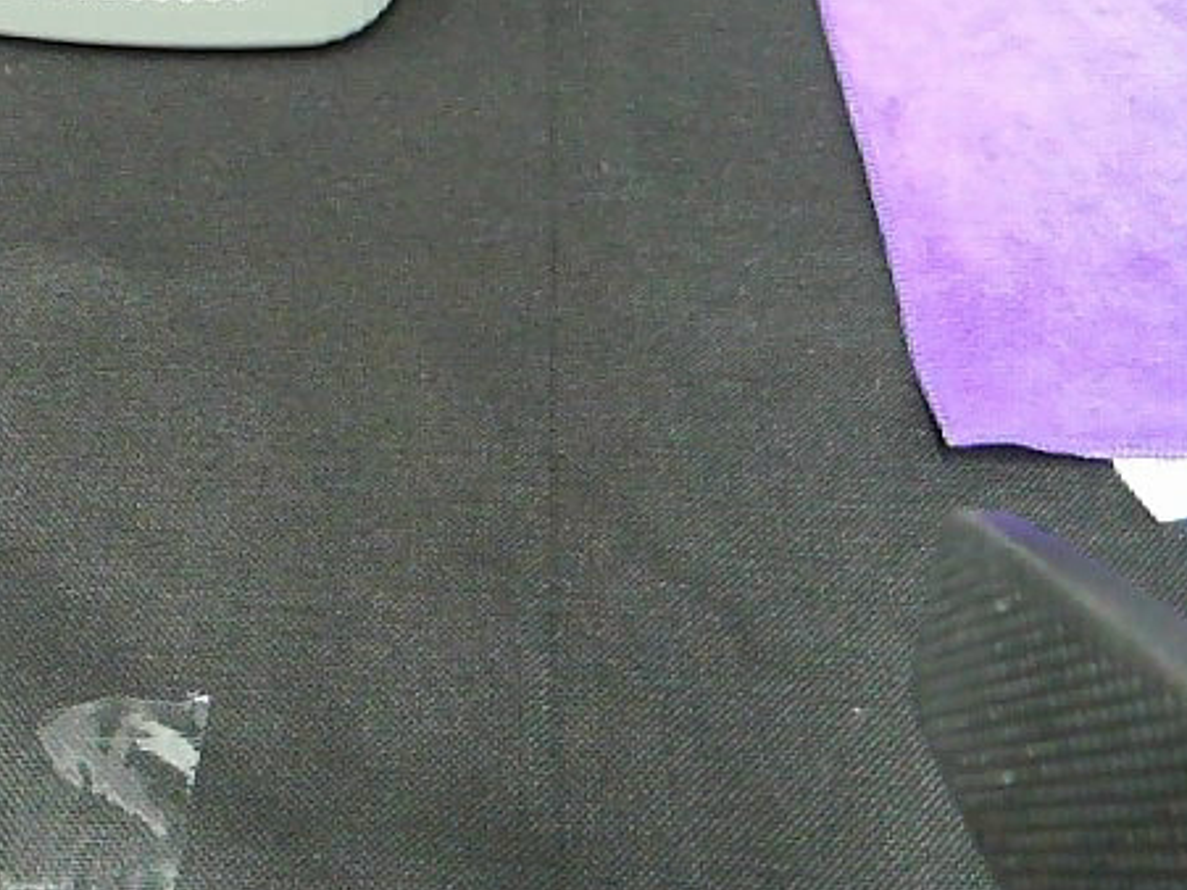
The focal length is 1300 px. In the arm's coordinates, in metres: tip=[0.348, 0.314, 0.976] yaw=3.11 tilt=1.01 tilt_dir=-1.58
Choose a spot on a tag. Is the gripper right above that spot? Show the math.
Tag: at (1180, 483)
Spot straight below the gripper: below the image
Offset right in the image: about 0.215 m
Offset up in the image: about 0.129 m
Image right, in the arm's axes = (cos(yaw), sin(yaw)) = (cos(3.11), sin(3.11)) = (-1.000, 0.032)
Image up, in the arm's axes = (-sin(yaw), cos(yaw)) = (-0.032, -1.000)
Move = offset right * image right + offset up * image up = 0.215 * (-1.000, 0.032) + 0.129 * (-0.032, -1.000) = (-0.219, -0.122) m
New position = tip + move = (0.348, 0.314) + (-0.219, -0.122) = (0.129, 0.192) m
Length of the move = sqrt((-0.219)^2 + (-0.122)^2) = 0.251 m
Lined up (within 0.02 m)? 0.251 >= 0.02, so no
